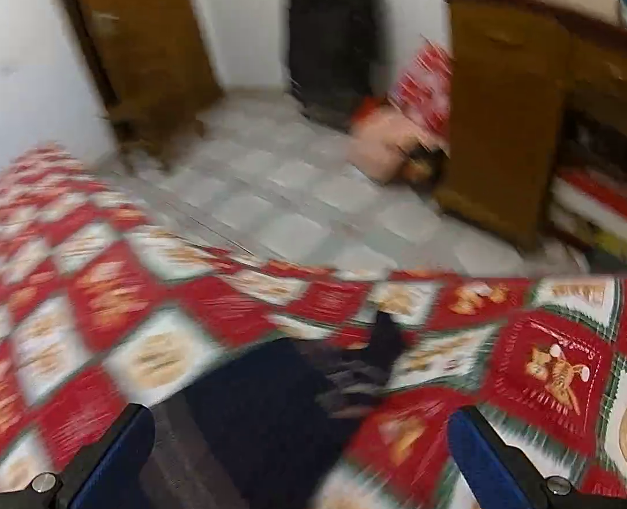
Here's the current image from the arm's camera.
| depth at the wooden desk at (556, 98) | 66.0 cm |
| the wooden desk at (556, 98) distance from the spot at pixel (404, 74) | 64.0 cm |
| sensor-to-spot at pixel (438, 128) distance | 110.8 cm |
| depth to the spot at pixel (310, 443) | 20.4 cm |
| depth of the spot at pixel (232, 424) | 22.3 cm |
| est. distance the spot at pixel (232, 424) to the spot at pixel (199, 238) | 126.6 cm |
